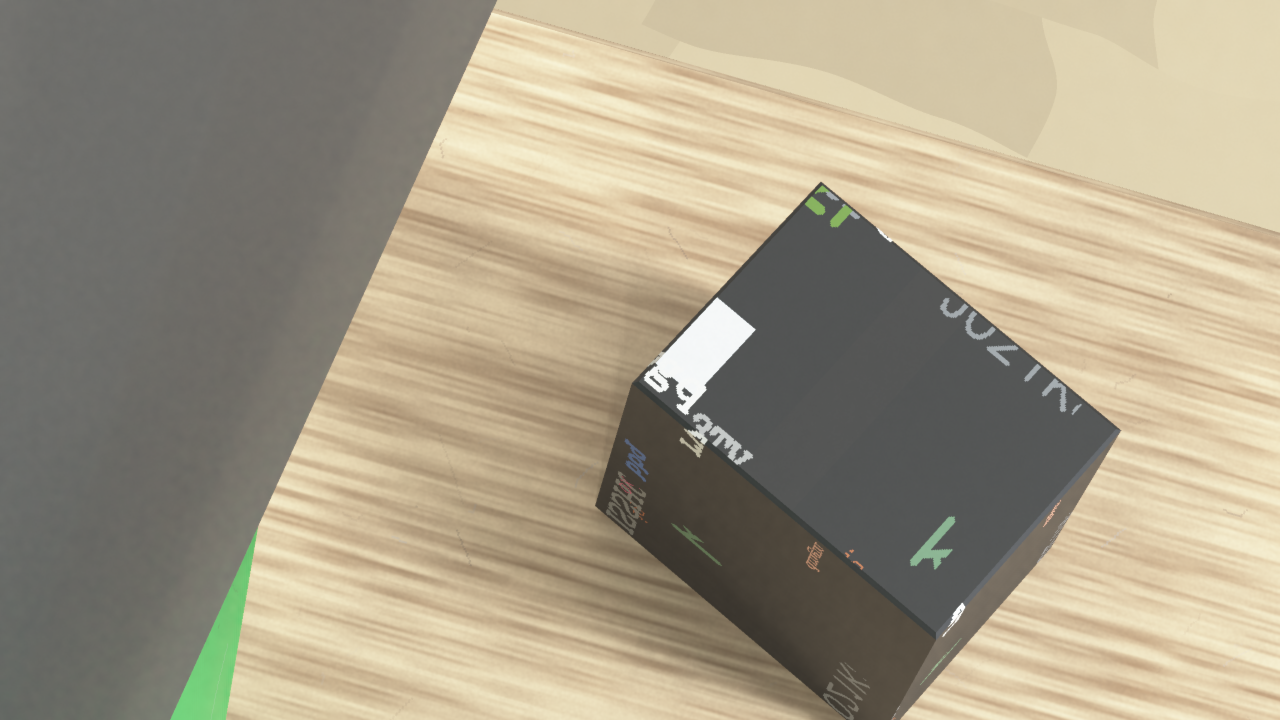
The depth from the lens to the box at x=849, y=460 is 82.2 cm.
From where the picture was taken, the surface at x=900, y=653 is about 83.1 cm away.
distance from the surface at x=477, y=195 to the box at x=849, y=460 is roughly 11.9 cm
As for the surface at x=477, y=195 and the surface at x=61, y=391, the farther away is the surface at x=477, y=195.
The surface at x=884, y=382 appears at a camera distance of 82.8 cm.
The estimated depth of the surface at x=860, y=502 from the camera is 82.0 cm.
